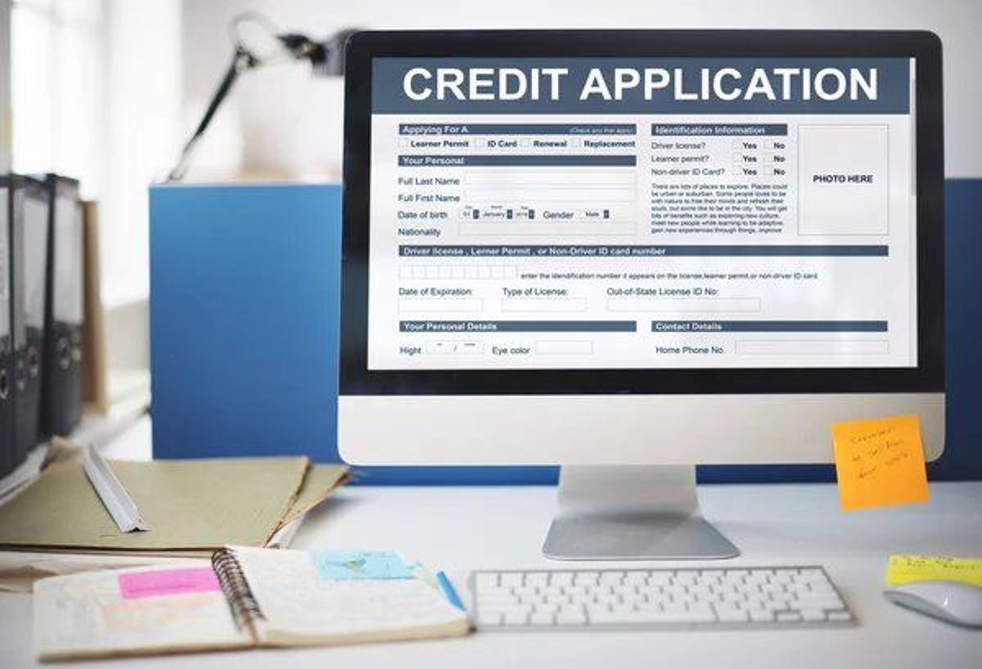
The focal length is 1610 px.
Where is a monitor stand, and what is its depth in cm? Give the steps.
Position in the image: (632, 516)
Edge pixels: (558, 509), (735, 547)
Span in the image = sqrt((735 - 558)**2 + (547 - 509)**2) = 181 px
Actual span ~ 17.7 cm
Depth = focal length * actual span / span in the image = 1610 * 17.7 / 181 = 157.4 cm
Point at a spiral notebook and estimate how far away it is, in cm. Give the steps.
Position in the image: (241, 606)
Edge pixels: (35, 615), (463, 612)
Span in the image = sqrt((463 - 35)**2 + (615 - 612)**2) = 428 px
Actual span ~ 35.2 cm
Depth = focal length * actual span / span in the image = 1610 * 35.2 / 428 = 132.4 cm
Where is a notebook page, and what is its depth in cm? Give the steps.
Position in the image: (341, 604)
Edge pixels: (249, 586), (468, 625)
Span in the image = sqrt((468 - 249)**2 + (625 - 586)**2) = 222 px
Actual span ~ 18.3 cm
Depth = focal length * actual span / span in the image = 1610 * 18.3 / 222 = 132.7 cm
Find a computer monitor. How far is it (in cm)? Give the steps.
Position in the image: (639, 260)
Edge pixels: (344, 285), (938, 231)
Span in the image = sqrt((938 - 344)**2 + (285 - 231)**2) = 596 px
Actual span ~ 56.0 cm
Depth = focal length * actual span / span in the image = 1610 * 56.0 / 596 = 151.3 cm
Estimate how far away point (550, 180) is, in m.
1.514
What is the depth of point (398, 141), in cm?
152.1
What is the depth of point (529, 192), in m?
1.514
